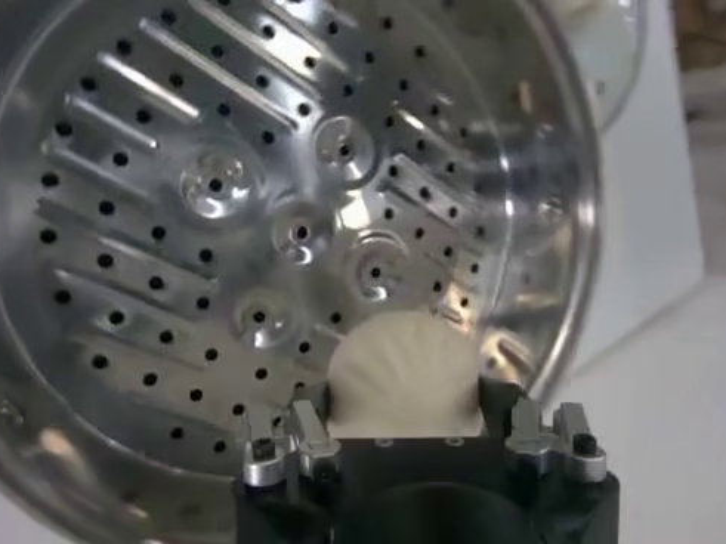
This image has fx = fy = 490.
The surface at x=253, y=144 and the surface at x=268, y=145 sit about 0.3 inches from each other.
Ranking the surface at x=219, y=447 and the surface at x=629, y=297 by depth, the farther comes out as the surface at x=629, y=297.
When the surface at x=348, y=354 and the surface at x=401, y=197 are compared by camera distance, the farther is the surface at x=401, y=197.
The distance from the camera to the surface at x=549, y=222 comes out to 11.4 inches.
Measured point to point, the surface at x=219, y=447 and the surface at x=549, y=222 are 9.0 inches apart.
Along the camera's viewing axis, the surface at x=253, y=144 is 10.0 inches out.
